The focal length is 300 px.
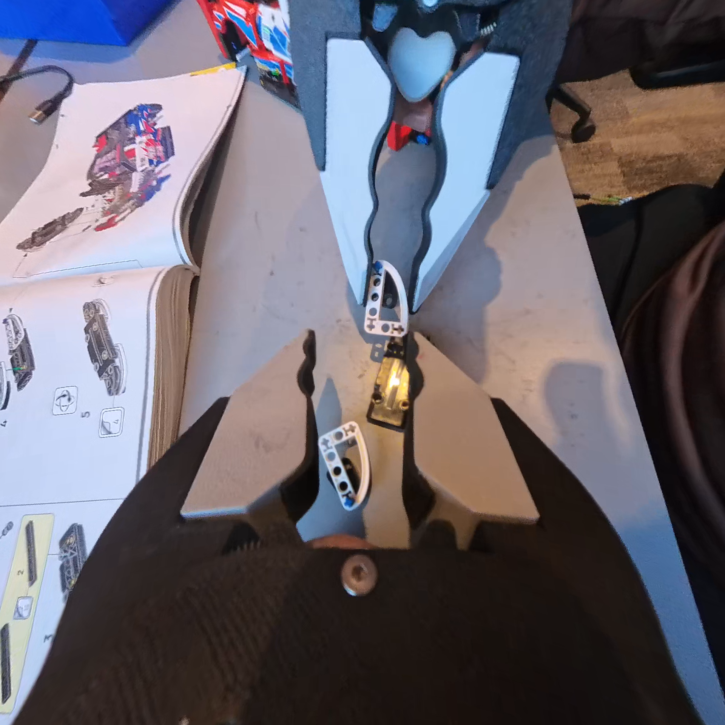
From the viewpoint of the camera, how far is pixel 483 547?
2.37 inches

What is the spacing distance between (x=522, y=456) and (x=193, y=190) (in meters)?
0.28

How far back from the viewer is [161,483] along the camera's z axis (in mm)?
68

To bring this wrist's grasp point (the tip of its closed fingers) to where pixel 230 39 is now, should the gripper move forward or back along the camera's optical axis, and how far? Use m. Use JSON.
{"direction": "forward", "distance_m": 0.150}

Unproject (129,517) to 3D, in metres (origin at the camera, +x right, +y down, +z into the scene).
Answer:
(-0.047, 0.031, 0.062)

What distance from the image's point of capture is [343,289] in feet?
0.68

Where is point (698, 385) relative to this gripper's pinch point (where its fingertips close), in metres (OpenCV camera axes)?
(0.210, 0.029, 0.037)

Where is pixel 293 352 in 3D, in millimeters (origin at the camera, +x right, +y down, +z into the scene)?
(-26, -4, 114)

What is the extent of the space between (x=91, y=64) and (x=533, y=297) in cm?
55.8

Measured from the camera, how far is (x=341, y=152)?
12.6cm

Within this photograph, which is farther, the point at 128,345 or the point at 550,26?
the point at 128,345

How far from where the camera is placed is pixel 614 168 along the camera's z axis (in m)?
1.04

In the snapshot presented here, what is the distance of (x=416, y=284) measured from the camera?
0.498 feet

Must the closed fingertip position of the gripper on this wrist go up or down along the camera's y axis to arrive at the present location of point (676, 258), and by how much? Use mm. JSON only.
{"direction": "up", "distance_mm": 72}

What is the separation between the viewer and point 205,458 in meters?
0.07

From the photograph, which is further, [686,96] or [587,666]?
[686,96]

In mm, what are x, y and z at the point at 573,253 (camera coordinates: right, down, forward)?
(134, -70, 194)

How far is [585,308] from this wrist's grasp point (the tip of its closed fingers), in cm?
13.7

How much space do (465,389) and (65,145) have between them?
45.8 cm

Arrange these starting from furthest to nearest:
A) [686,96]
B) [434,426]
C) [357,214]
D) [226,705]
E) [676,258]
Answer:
1. [686,96]
2. [676,258]
3. [357,214]
4. [434,426]
5. [226,705]

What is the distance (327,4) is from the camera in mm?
104

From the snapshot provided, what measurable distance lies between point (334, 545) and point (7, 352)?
239 mm

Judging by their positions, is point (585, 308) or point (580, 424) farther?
point (585, 308)

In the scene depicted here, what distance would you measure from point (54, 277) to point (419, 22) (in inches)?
11.20

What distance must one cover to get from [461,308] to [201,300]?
0.18 meters

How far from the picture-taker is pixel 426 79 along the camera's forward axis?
12.9cm

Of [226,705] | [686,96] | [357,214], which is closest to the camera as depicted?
[226,705]
